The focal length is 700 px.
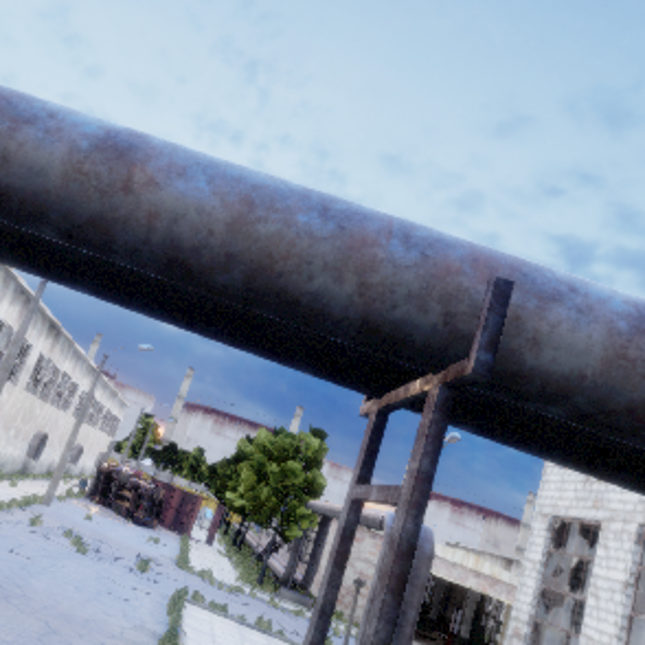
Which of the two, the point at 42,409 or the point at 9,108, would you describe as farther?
the point at 42,409

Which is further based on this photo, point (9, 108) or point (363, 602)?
point (363, 602)

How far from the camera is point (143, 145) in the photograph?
109 inches

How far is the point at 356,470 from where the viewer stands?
12.9ft

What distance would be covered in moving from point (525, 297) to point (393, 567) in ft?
3.73

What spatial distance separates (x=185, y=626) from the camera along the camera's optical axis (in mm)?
21569

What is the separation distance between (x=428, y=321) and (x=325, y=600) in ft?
5.50

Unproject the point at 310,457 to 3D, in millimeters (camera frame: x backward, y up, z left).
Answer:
(-41978, -7702, 1018)

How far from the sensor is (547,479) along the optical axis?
25047mm

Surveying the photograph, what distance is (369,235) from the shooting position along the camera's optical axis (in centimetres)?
284

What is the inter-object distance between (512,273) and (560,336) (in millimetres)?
292

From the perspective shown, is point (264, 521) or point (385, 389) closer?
point (385, 389)

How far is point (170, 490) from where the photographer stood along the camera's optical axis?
5468 cm

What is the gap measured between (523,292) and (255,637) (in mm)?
24485

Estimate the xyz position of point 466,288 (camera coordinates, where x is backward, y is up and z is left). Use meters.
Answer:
(-2.86, 0.14, -0.52)

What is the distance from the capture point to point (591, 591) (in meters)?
20.7

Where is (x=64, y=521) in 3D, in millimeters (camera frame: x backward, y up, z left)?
(-34089, -9921, 12968)

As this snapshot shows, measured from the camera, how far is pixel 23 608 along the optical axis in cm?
1581

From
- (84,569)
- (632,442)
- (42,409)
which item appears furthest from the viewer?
(42,409)

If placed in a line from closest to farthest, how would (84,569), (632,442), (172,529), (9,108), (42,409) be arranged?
(9,108) → (632,442) → (84,569) → (42,409) → (172,529)

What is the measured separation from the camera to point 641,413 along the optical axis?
2.98 metres

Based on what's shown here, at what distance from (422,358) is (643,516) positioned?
18779 mm

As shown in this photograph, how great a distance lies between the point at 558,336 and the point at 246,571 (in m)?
42.0
